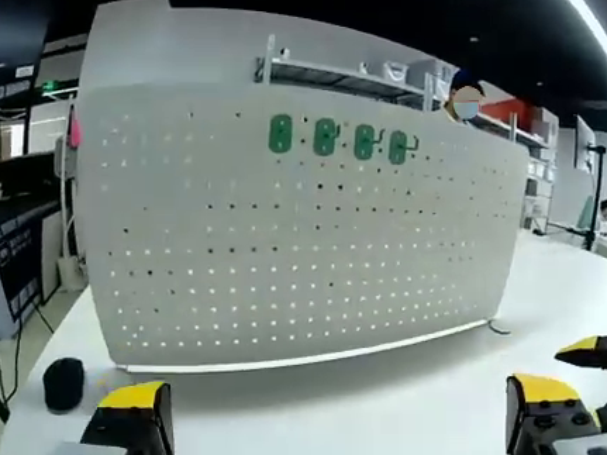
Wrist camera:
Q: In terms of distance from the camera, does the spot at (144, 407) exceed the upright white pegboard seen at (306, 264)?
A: nope
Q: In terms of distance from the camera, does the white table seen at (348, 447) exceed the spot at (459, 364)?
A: nope
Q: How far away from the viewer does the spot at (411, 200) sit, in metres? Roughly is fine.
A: 0.39 m
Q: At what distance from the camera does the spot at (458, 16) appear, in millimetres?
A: 2161 mm
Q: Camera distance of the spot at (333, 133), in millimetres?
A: 342 mm
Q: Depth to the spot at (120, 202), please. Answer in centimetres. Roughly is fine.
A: 30 cm
